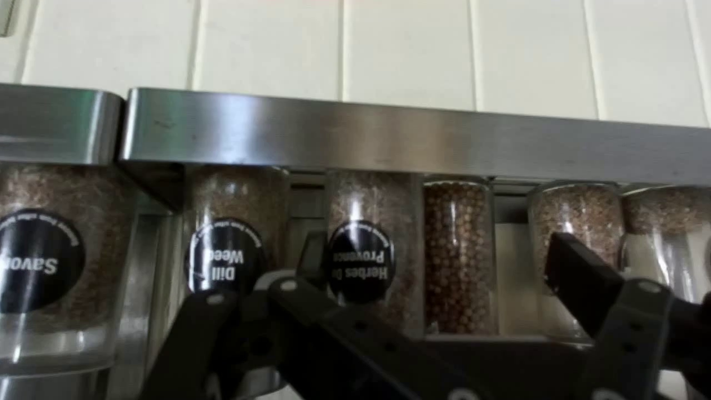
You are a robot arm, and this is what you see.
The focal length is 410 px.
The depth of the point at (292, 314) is 10 centimetres.
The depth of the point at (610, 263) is 19 centimetres.
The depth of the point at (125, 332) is 19 centimetres.
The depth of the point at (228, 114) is 14 centimetres.
